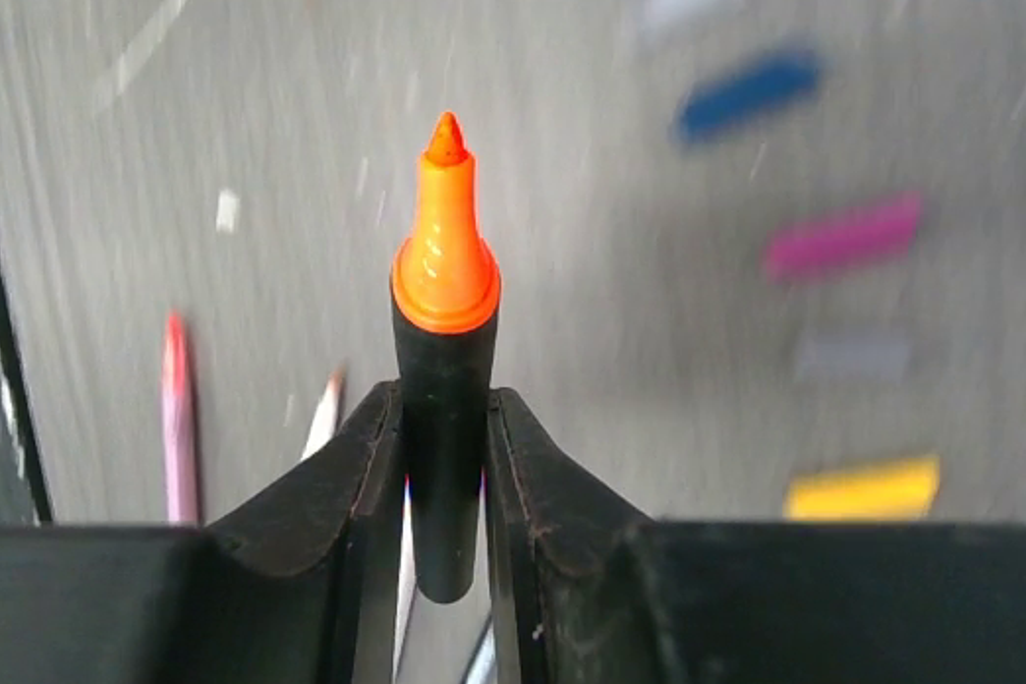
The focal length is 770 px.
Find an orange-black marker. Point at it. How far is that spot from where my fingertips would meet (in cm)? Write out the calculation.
Where the fingertips would meet: at (445, 402), depth: about 14.9 cm
Orange-black marker: at (443, 282), depth: about 10.7 cm
Forward = object depth - fingertip depth = 10.7 - 14.9 = -4.2 cm
Right of the fingertips: about 0.0 cm
Down from the fingertips: about -2.2 cm
Total distance = sqrt(forward^2 + right^2 + down^2) = sqrt((-4.2)^2 + 0.0^2 + (-2.2)^2) = 4.7 cm
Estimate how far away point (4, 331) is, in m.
0.334
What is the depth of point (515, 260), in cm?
26.2
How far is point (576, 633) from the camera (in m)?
0.050
